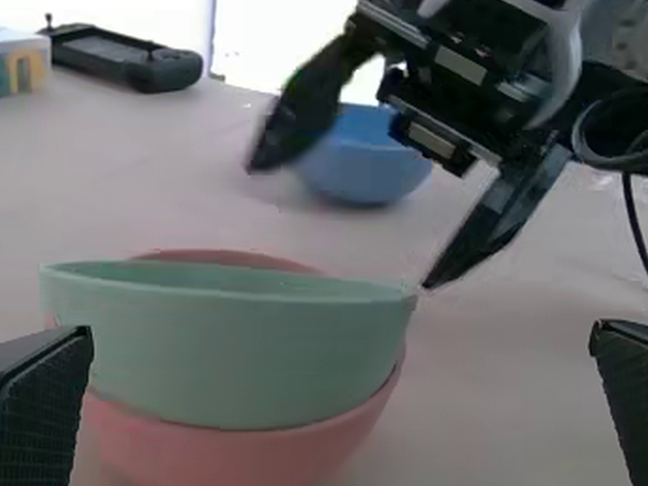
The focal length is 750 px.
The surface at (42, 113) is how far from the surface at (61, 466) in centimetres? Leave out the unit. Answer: 69.2
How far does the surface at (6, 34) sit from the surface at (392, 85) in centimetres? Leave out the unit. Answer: 60.1
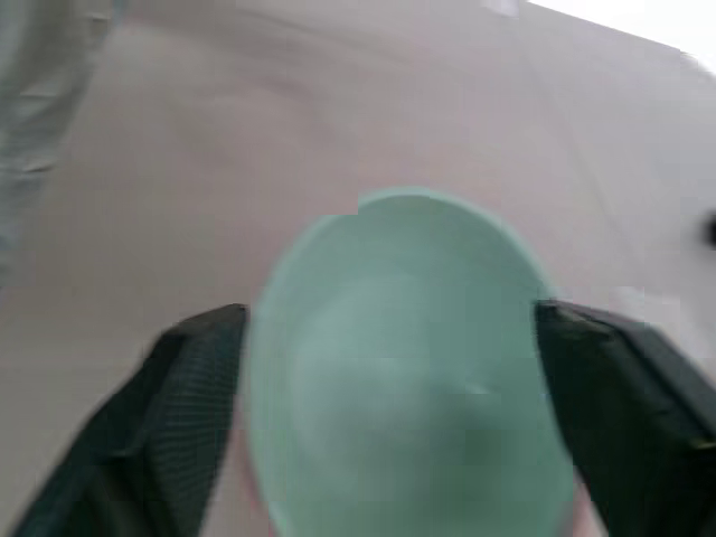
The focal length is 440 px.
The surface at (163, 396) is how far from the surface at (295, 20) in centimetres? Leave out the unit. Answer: 38.1
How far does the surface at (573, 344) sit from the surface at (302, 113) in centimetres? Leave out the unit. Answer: 26.5
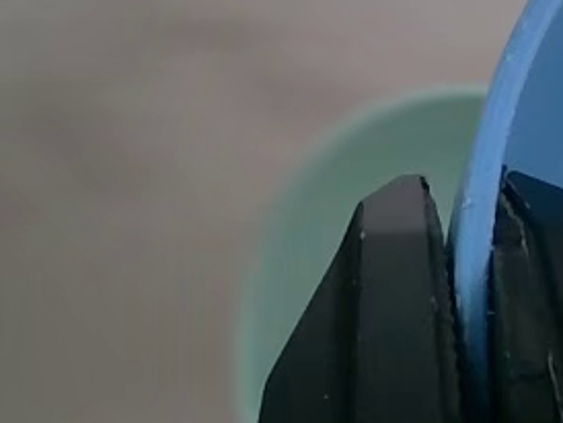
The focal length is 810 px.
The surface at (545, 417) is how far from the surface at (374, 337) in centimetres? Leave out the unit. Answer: 1.4
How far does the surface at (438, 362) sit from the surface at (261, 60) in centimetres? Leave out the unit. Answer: 27.9
